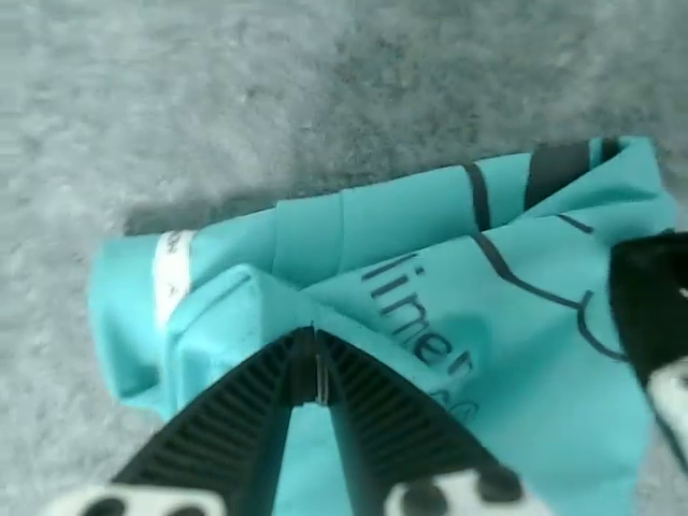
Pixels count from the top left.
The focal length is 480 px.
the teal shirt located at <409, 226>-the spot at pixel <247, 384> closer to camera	the spot at pixel <247, 384>
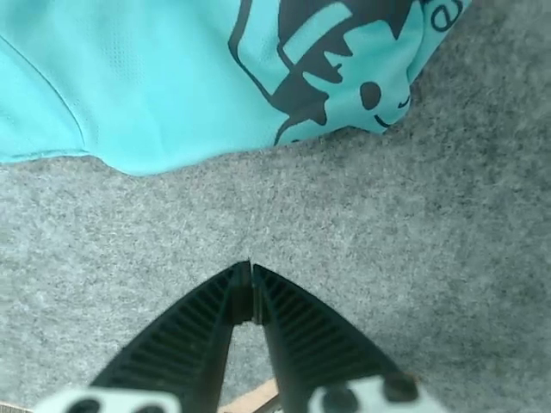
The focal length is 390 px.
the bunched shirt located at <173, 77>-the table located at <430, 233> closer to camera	the bunched shirt
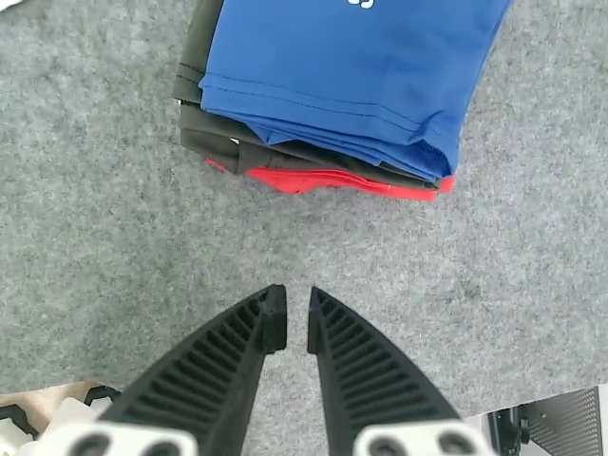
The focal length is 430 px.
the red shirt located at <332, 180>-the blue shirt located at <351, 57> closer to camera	the blue shirt
